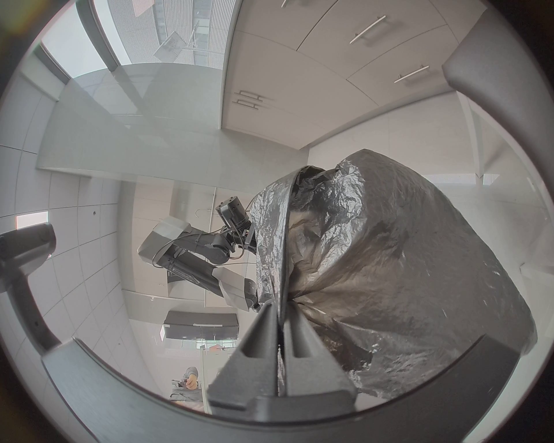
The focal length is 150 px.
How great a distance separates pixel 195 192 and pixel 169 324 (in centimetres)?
258.8

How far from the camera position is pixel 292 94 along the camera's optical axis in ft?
1.878

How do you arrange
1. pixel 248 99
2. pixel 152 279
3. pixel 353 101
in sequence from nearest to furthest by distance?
pixel 353 101
pixel 248 99
pixel 152 279

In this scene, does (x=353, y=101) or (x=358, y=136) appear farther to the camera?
(x=358, y=136)

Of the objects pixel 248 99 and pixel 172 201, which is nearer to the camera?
pixel 248 99

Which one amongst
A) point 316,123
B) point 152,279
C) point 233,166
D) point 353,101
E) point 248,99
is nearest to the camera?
point 353,101

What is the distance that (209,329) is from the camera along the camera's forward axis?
95.91 inches

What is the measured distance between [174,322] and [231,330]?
45.62 inches

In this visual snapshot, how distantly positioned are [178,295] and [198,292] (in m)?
0.450

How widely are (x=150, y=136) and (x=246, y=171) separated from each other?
789 mm

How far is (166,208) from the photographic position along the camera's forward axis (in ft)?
7.279

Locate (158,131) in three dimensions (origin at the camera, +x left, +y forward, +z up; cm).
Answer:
(85.8, 80.5, 65.5)

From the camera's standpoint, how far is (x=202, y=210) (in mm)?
2601

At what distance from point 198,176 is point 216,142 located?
287 millimetres

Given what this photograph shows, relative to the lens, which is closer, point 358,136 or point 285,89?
point 285,89

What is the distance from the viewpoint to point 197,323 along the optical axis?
2413 mm

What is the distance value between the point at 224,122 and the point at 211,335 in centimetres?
352.1

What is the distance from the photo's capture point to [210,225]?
245.7 centimetres

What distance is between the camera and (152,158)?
82.6cm

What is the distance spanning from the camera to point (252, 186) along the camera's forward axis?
1.131 m

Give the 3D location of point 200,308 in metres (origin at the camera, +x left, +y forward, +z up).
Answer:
(1.631, 2.739, -1.860)

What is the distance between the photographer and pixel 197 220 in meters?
2.593

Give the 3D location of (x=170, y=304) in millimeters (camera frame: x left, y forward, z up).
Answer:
(2208, 2480, -1730)
